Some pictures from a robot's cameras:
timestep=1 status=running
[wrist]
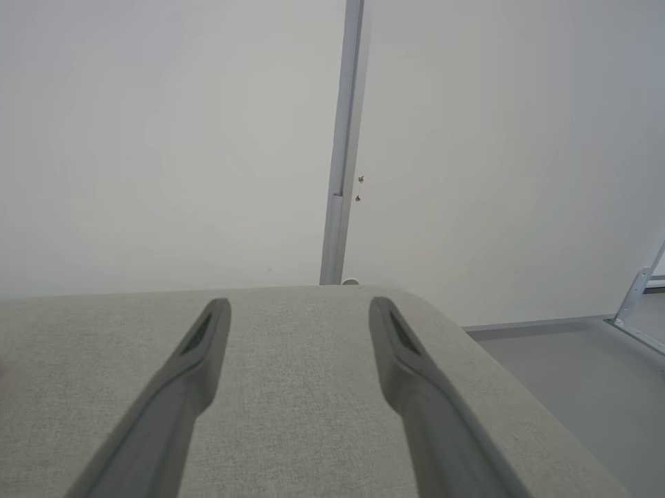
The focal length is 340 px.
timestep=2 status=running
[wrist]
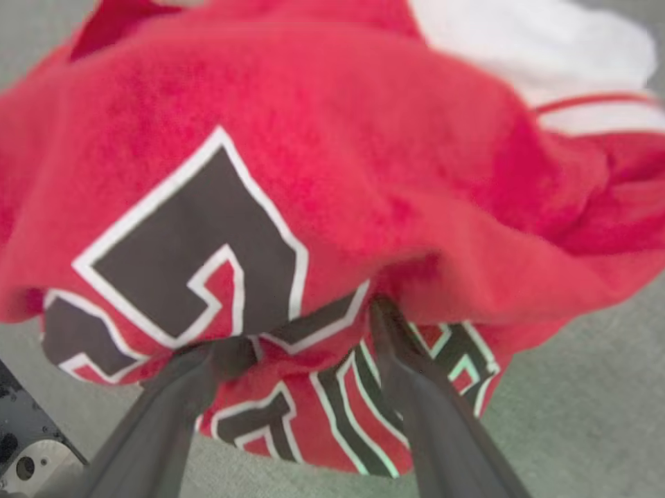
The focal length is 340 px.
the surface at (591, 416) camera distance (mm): 127
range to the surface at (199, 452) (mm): 138
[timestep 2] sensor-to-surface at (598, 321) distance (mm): 129
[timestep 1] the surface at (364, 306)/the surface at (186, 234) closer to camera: surface at (364, 306)
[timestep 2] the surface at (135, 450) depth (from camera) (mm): 56
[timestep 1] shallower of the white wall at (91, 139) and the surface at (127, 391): surface at (127, 391)
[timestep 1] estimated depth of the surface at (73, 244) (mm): 503
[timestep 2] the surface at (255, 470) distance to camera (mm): 135
